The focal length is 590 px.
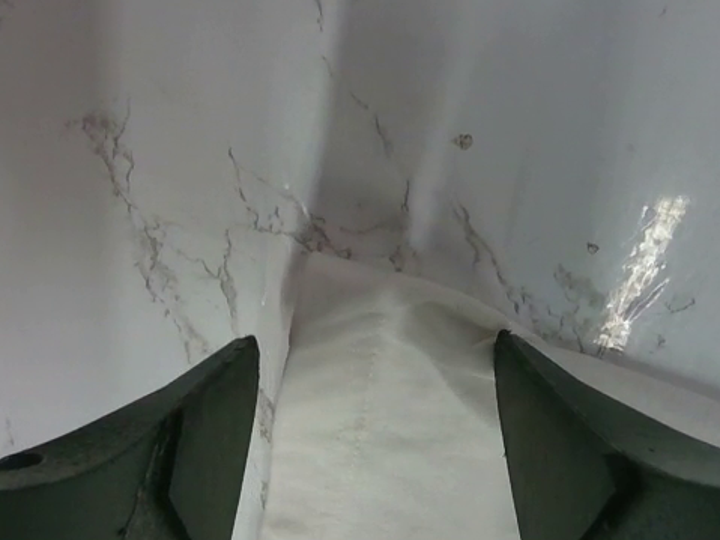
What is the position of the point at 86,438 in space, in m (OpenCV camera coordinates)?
(-0.039, 0.024, 0.085)

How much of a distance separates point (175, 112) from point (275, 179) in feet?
0.099

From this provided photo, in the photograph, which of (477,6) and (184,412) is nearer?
(184,412)

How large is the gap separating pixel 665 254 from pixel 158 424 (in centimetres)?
11.4

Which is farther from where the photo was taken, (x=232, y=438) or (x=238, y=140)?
(x=238, y=140)

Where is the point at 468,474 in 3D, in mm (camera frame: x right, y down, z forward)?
(32, 61, 174)

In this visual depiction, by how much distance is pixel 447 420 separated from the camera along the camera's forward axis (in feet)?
0.550

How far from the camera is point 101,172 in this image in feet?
0.529

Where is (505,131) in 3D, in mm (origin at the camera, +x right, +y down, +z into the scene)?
(33, -31, 131)

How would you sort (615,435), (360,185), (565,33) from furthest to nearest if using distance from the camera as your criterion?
(360,185) > (565,33) > (615,435)

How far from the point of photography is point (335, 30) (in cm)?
13.1

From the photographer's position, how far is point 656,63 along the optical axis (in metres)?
0.118

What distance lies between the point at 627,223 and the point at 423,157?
0.050m

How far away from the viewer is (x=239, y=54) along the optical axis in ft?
0.456

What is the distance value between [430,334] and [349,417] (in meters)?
0.040

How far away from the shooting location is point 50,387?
0.202 m

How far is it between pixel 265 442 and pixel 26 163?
108mm

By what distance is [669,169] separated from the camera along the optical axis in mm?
126

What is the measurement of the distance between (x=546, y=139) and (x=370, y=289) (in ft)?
0.189

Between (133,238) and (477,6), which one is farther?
(133,238)

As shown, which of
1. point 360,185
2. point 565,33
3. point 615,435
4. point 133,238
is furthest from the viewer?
point 133,238

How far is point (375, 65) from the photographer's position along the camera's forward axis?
0.132m

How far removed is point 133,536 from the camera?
0.076 metres
